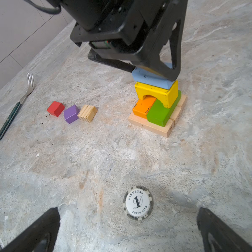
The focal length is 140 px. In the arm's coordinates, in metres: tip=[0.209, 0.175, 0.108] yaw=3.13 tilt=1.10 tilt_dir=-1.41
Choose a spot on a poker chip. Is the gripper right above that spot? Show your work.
Poker chip: at (138, 202)
Going straight down, the gripper lands at: (151, 227)
Offset right in the image ~ -0.014 m
Offset up in the image ~ 0.027 m
Image right, in the arm's axes = (cos(yaw), sin(yaw)) = (cos(3.13), sin(3.13)) = (-1.000, 0.012)
Image up, in the arm's axes = (-sin(yaw), cos(yaw)) = (-0.012, -1.000)
Move = offset right * image right + offset up * image up = -0.014 * (-1.000, 0.012) + 0.027 * (-0.012, -1.000) = (0.014, -0.027) m
Goal = tip + move = (0.209, 0.175) + (0.014, -0.027) = (0.223, 0.148) m
Distance to move = sqrt(0.014**2 + (-0.027)**2) = 0.030 m
Lined up (within 0.02 m)? 0.030 >= 0.02, so no
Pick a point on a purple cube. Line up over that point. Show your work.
Purple cube: at (72, 113)
Going straight down, the gripper lands at: (151, 227)
Offset right in the image ~ -0.147 m
Offset up in the image ~ 0.198 m
Image right, in the arm's axes = (cos(yaw), sin(yaw)) = (cos(3.13), sin(3.13)) = (-1.000, 0.012)
Image up, in the arm's axes = (-sin(yaw), cos(yaw)) = (-0.012, -1.000)
Move = offset right * image right + offset up * image up = -0.147 * (-1.000, 0.012) + 0.198 * (-0.012, -1.000) = (0.145, -0.200) m
Goal = tip + move = (0.209, 0.175) + (0.145, -0.200) = (0.354, -0.025) m
Distance to move = sqrt(0.145**2 + (-0.200)**2) = 0.247 m
Lined up already (within 0.02 m)? 0.247 >= 0.02, so no
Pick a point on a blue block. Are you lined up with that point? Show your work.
Blue block: at (148, 77)
Going straight down, the gripper lands at: (151, 227)
Offset right in the image ~ 0.027 m (measured parallel to the ground, though from here the point appears left of the landing spot)
Offset up in the image ~ 0.157 m
Image right, in the arm's axes = (cos(yaw), sin(yaw)) = (cos(3.13), sin(3.13)) = (-1.000, 0.012)
Image up, in the arm's axes = (-sin(yaw), cos(yaw)) = (-0.012, -1.000)
Move = offset right * image right + offset up * image up = 0.027 * (-1.000, 0.012) + 0.157 * (-0.012, -1.000) = (-0.029, -0.157) m
Goal = tip + move = (0.209, 0.175) + (-0.029, -0.157) = (0.180, 0.018) m
Distance to move = sqrt((-0.029)**2 + (-0.157)**2) = 0.160 m
Lined up (within 0.02 m)? 0.160 >= 0.02, so no
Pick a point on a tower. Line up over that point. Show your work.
Tower: at (158, 109)
Going straight down, the gripper lands at: (151, 227)
Offset right in the image ~ 0.031 m
Offset up in the image ~ 0.143 m
Image right, in the arm's axes = (cos(yaw), sin(yaw)) = (cos(3.13), sin(3.13)) = (-1.000, 0.012)
Image up, in the arm's axes = (-sin(yaw), cos(yaw)) = (-0.012, -1.000)
Move = offset right * image right + offset up * image up = 0.031 * (-1.000, 0.012) + 0.143 * (-0.012, -1.000) = (-0.033, -0.143) m
Goal = tip + move = (0.209, 0.175) + (-0.033, -0.143) = (0.176, 0.032) m
Distance to move = sqrt((-0.033)**2 + (-0.143)**2) = 0.147 m
Lined up already (within 0.02 m)? 0.147 >= 0.02, so no
